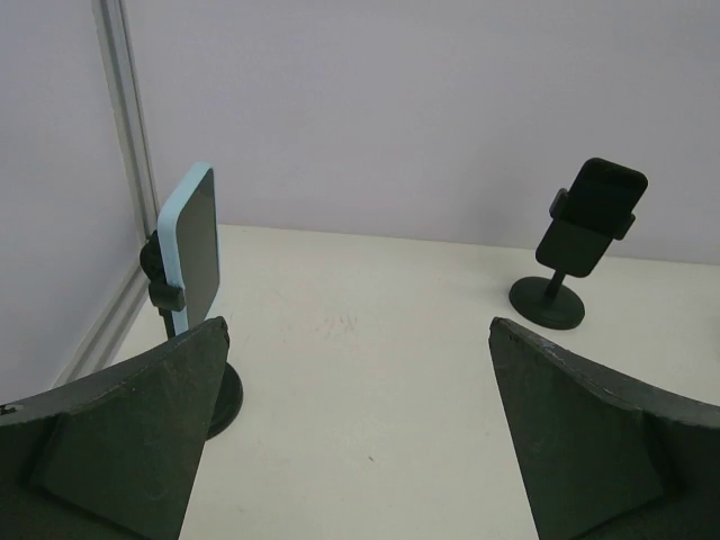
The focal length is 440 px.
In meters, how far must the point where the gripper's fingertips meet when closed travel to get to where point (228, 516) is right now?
0.33

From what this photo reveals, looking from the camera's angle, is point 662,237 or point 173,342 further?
point 662,237

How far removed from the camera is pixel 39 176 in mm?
466

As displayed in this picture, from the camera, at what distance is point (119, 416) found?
8.4 centimetres

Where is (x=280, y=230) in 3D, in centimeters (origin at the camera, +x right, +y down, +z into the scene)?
(-14.3, -8.2, 77.2)

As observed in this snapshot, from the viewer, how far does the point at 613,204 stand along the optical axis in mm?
522

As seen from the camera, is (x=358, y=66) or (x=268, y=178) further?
(x=268, y=178)

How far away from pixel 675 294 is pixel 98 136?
0.93m

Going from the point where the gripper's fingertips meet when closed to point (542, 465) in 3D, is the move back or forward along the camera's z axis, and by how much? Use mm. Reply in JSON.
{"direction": "back", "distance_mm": 43}

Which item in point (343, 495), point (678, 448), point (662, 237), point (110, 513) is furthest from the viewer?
point (662, 237)

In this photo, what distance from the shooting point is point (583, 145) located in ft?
2.30

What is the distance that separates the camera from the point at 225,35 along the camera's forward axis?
593 mm

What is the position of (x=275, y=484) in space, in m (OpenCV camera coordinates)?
(-0.082, 0.194, 0.412)

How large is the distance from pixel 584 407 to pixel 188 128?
2.309ft

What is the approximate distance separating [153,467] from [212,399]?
3.8 cm

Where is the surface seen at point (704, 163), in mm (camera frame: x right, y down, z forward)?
(570, -189, 726)

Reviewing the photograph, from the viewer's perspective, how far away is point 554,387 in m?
0.10

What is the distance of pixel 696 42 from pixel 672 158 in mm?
174

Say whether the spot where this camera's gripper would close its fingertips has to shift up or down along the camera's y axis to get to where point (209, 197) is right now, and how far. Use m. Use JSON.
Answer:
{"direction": "up", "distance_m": 0.079}

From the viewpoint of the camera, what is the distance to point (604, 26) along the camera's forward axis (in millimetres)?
599

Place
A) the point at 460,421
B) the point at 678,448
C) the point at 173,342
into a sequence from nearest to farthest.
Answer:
the point at 678,448, the point at 173,342, the point at 460,421

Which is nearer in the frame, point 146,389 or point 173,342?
point 146,389

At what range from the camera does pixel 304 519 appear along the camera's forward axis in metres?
0.39

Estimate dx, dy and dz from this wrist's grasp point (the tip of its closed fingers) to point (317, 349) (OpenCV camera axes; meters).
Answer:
(-0.055, 0.073, 0.407)

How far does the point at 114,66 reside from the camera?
0.59 m

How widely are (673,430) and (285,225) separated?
0.74m

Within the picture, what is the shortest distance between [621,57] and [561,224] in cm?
28.1
